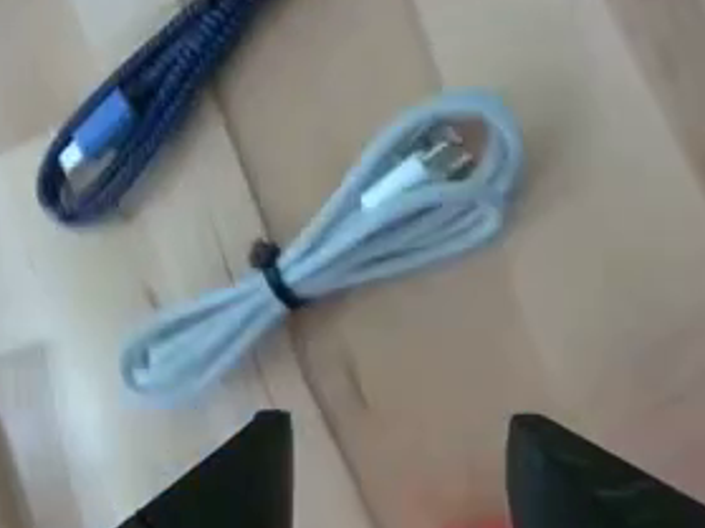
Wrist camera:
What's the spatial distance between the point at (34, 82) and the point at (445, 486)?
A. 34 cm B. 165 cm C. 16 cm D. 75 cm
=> C
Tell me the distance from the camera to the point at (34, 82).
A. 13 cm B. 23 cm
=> B
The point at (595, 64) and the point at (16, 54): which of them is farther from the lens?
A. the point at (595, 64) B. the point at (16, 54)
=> B
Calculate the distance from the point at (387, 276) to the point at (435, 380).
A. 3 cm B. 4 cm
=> A
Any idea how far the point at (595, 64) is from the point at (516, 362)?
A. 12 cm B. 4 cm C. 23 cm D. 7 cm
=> D
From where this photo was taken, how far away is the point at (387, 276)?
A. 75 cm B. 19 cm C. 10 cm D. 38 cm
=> B
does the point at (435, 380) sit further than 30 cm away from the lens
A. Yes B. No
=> B
